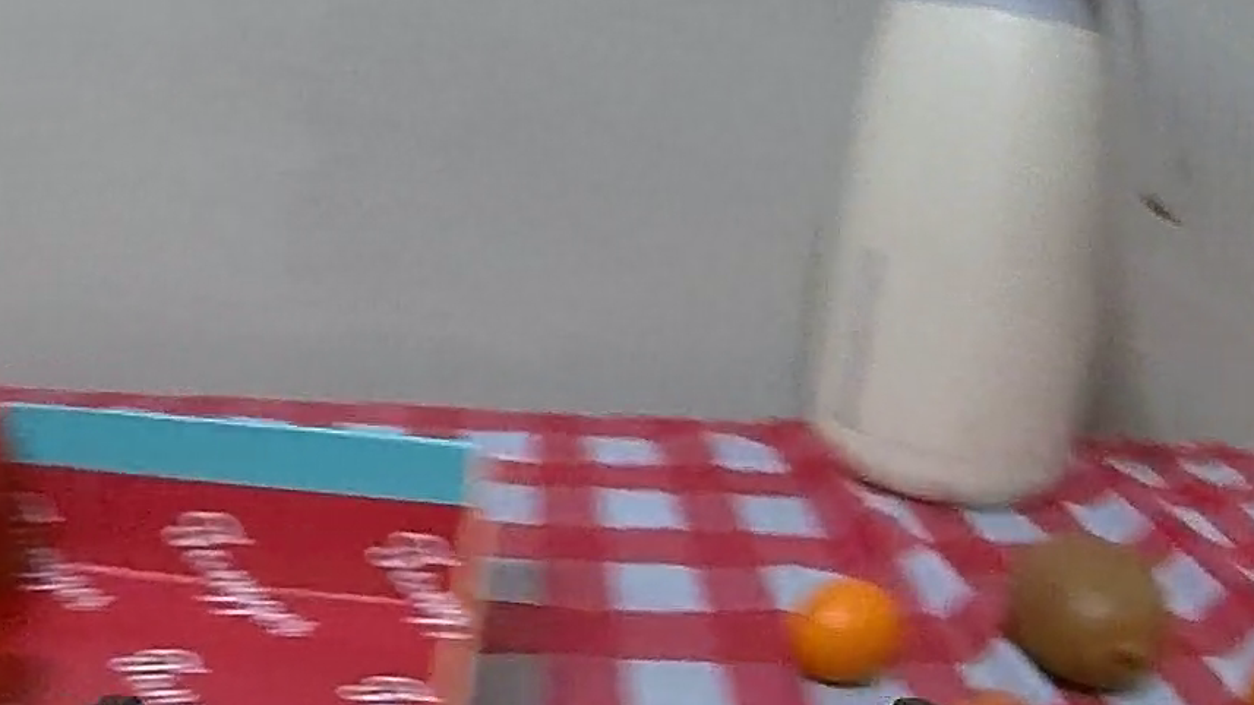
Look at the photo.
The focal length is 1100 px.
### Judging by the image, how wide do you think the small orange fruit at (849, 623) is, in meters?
0.034

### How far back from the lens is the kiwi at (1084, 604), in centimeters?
30.0

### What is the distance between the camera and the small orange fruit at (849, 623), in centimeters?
30.4

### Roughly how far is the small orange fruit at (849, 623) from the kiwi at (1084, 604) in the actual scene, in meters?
0.078

